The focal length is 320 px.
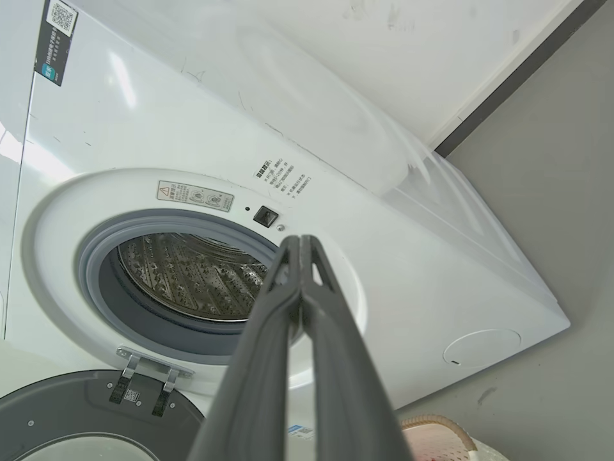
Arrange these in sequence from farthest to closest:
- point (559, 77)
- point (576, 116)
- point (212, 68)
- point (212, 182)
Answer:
point (559, 77), point (576, 116), point (212, 182), point (212, 68)

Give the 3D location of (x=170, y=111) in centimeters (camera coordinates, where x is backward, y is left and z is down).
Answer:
(-26.5, 11.8, -10.2)

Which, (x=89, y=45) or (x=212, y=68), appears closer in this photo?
(x=89, y=45)

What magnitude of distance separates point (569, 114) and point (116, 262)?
0.905 meters

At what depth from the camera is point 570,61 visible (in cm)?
69.4

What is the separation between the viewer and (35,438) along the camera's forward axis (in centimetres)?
43.3

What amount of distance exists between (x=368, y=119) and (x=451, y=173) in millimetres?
283

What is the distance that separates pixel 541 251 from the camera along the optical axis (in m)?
0.570

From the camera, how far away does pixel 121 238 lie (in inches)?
14.78

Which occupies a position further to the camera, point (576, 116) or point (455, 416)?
point (576, 116)

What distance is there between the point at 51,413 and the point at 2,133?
0.425 m

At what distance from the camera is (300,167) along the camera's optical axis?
0.974ft

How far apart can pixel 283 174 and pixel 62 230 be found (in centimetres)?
29.3

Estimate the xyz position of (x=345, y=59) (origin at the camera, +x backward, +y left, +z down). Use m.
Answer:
(-0.771, -0.094, -0.420)

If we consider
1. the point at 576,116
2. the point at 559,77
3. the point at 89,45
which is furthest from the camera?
the point at 559,77

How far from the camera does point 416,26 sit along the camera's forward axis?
0.726 meters

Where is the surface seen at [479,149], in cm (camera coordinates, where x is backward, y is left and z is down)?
(-82.5, -44.5, -21.0)

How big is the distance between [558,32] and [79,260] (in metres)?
1.060

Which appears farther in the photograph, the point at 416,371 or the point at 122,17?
the point at 416,371

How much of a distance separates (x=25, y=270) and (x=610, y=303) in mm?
818

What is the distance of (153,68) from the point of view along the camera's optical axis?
244mm

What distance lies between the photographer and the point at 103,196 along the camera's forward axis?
34.2 cm

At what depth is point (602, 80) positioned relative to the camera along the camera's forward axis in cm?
60.7
